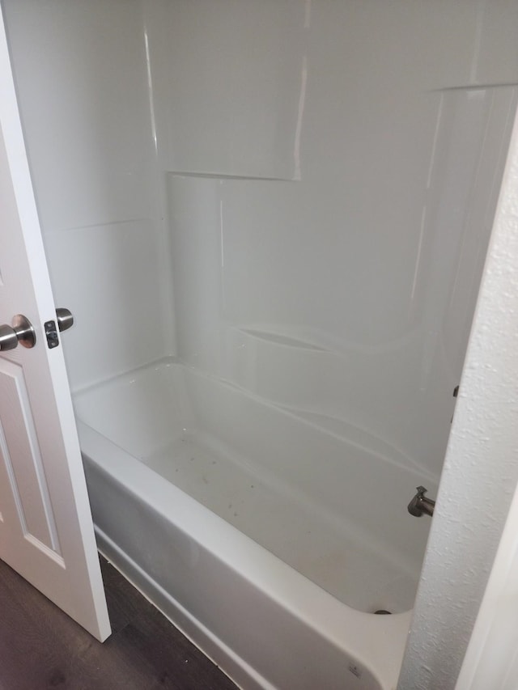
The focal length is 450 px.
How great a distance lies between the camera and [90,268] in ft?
5.55

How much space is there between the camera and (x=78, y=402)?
172 cm

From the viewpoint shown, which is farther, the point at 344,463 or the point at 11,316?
the point at 344,463

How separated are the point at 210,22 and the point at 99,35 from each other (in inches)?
14.6

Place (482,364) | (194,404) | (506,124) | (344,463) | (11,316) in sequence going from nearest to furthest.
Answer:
1. (482,364)
2. (11,316)
3. (506,124)
4. (344,463)
5. (194,404)

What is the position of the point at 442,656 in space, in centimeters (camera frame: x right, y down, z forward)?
(22, 37, 54)

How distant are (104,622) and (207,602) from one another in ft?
1.14

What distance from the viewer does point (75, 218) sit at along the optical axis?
1607 mm

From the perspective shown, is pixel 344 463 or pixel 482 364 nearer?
pixel 482 364

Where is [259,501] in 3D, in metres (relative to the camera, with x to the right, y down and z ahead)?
(0.00, 0.59, 1.67)

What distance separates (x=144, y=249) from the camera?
184 cm

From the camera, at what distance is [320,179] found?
143cm

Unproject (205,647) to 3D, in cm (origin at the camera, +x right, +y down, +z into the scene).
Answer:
(-15, 85, 125)

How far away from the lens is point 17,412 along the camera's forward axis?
104 cm

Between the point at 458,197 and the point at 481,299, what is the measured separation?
37.5 inches

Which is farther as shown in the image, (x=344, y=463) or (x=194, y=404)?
(x=194, y=404)

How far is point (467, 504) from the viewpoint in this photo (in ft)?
1.43

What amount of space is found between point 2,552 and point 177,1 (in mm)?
1955

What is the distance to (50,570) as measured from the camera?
1.29 m

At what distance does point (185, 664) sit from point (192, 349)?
46.1 inches

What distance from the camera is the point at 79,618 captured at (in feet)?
4.27

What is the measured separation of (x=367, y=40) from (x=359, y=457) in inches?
49.9

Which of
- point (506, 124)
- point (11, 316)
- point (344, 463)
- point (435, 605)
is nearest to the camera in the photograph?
point (435, 605)
